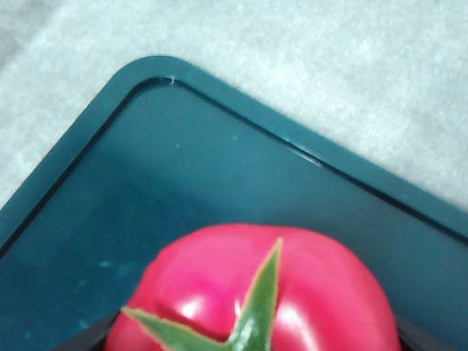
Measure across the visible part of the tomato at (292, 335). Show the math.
Actual span ~ 6.8 cm
Edge pixels: (108, 335), (397, 335)
Span in the image = 397 - 108 = 289 px
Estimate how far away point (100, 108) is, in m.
0.189
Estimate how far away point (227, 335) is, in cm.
9.1
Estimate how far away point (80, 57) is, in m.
0.206
